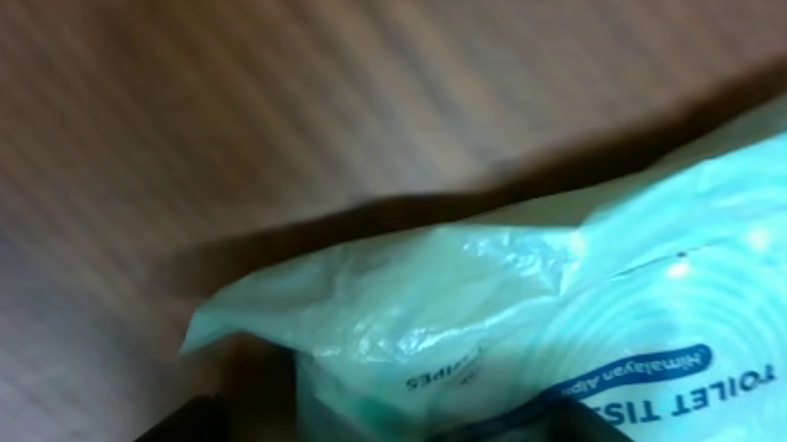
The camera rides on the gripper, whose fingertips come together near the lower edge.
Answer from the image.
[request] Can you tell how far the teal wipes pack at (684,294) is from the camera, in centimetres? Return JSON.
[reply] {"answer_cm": 9.7}
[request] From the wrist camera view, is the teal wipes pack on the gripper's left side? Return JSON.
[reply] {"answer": false}
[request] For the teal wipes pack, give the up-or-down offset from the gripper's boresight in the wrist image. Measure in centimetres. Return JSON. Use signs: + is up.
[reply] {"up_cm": 1.9}
